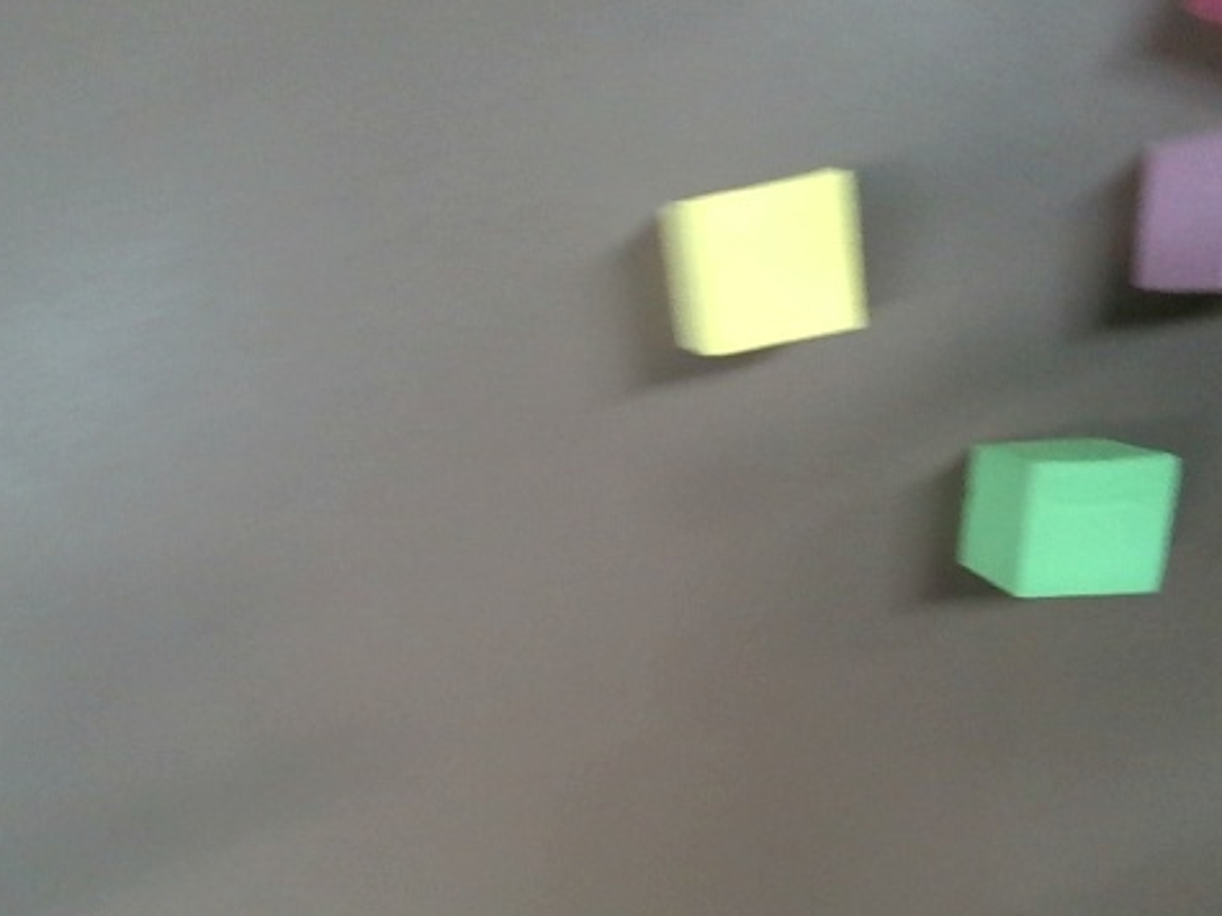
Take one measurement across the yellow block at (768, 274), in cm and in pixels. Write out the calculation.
True size ~ 5.9 cm
Endpoints: (751, 190), (783, 343)
Apparent size = sqrt((783 - 751)**2 + (343 - 190)**2) = 156 px
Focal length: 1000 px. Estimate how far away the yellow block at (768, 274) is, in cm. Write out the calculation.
Distance = focal length * true size / apparent size = 1000 * 5.9 / 156 = 37.8 cm
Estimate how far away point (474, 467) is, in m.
0.475
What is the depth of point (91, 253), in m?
0.446
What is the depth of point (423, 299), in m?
0.451
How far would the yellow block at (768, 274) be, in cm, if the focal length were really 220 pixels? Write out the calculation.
Distance = focal length * true size / apparent size = 220 * 5.9 / 156 = 8.3 cm
